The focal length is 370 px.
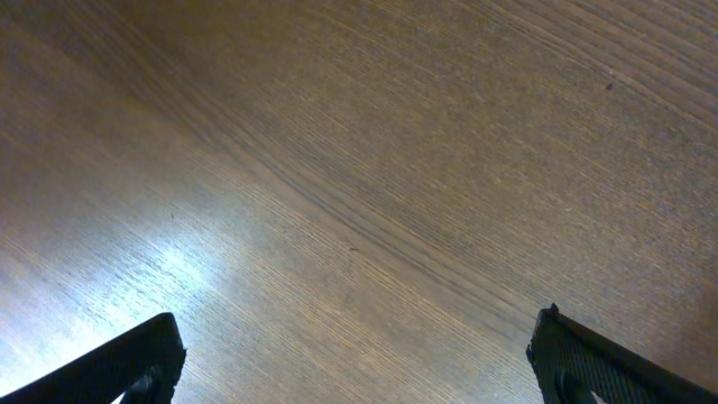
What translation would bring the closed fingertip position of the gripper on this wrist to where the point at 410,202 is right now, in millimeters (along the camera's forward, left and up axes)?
(156, -35, 34)

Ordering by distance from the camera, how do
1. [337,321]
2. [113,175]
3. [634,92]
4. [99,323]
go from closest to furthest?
[634,92]
[337,321]
[113,175]
[99,323]

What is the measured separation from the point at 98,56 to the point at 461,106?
299mm

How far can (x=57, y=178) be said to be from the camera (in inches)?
12.77

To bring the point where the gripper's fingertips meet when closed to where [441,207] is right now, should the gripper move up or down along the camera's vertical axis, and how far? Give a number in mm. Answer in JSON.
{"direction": "up", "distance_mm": 31}

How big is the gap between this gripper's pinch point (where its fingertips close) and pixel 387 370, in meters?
0.195

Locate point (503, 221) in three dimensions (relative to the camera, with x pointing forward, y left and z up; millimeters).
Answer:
(238, -93, -12)

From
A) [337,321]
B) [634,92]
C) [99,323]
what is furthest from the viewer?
[99,323]

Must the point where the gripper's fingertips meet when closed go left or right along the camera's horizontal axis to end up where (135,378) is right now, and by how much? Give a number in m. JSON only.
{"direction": "left", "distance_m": 0.047}

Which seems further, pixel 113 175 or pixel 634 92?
pixel 113 175

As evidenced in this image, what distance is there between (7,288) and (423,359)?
403 mm

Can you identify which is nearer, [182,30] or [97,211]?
[182,30]

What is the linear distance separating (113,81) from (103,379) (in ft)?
1.025

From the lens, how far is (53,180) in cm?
32.6

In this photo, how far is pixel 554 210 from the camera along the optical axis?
0.230 metres

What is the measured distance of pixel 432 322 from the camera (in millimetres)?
255

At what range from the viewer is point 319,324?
27.6 centimetres

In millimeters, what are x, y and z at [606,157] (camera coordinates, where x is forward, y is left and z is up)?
(220, -150, 28)

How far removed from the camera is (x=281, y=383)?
0.289 m

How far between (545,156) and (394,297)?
138 millimetres

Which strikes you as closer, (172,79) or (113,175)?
(172,79)

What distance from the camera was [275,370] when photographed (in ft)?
0.950

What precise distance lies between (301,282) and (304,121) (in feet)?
0.392

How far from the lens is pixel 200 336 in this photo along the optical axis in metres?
0.304

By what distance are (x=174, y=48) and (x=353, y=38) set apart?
146 millimetres

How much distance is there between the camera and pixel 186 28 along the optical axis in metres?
0.280

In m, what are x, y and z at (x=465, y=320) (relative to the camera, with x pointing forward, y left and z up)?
(0.250, -0.071, -0.081)
